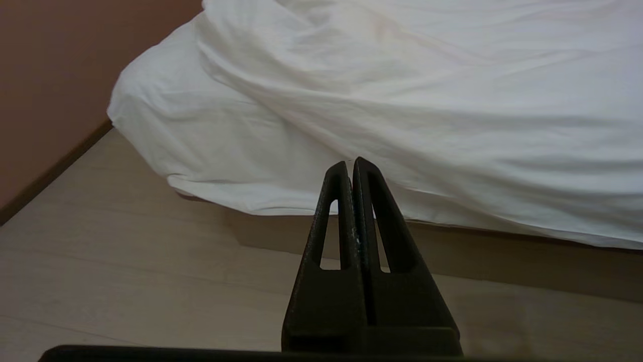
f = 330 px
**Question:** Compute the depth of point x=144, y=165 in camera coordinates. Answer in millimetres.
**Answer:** About 1318 millimetres.

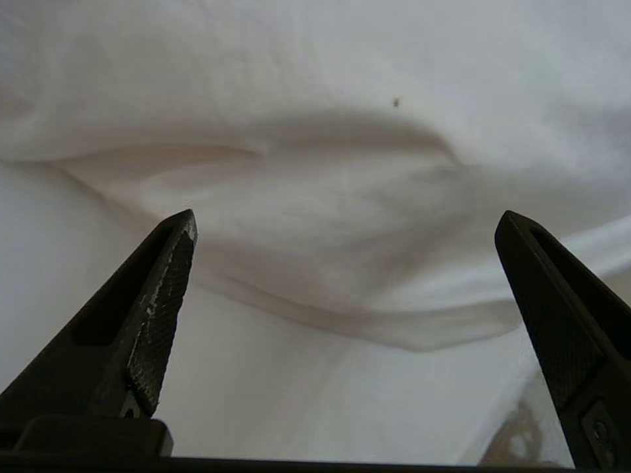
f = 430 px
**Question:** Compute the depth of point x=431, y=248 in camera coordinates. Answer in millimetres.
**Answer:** About 167 millimetres.

